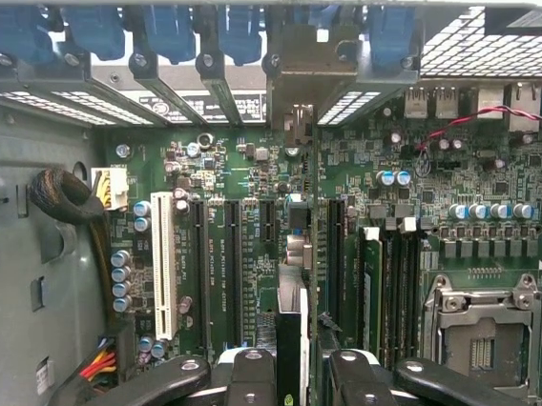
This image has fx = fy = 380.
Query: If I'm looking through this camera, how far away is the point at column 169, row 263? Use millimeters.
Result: 217 mm.
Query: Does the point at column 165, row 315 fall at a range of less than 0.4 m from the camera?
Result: Yes.
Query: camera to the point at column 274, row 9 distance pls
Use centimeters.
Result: 11 cm.
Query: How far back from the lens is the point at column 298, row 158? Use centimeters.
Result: 23 cm.
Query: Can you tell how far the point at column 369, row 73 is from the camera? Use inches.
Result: 5 in.
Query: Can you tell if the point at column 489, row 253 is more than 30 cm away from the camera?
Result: No.
